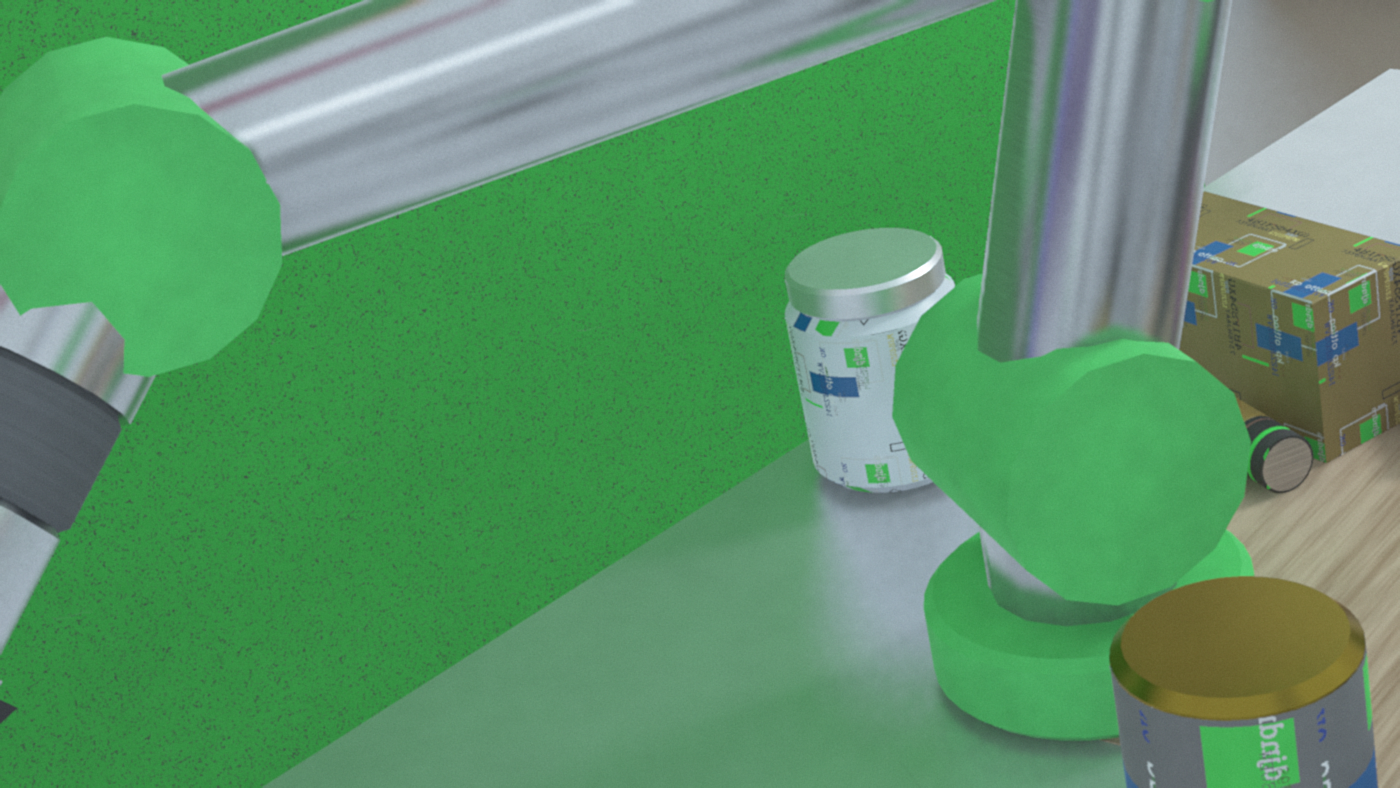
<question>Quick one: depth of the jar at (859, 347)?
A) 1.009 metres
B) 1.464 metres</question>
<answer>A</answer>
<question>which one closer to camera, the spot at (1227, 150) or the box at (1297, 321)?
A) the box at (1297, 321)
B) the spot at (1227, 150)</question>
<answer>A</answer>
<question>Is the spot at (471, 141) less than 0.38 metres away from where the picture was taken?
A) No
B) Yes</question>
<answer>A</answer>
<question>distance from camera to the spot at (361, 346)?
A) 0.511 metres
B) 2.400 metres
C) 1.107 metres</question>
<answer>C</answer>
<question>how far is the box at (1297, 321) from the jar at (859, 347) in real life
A) 0.087 metres
B) 0.042 metres
C) 0.183 metres</question>
<answer>C</answer>
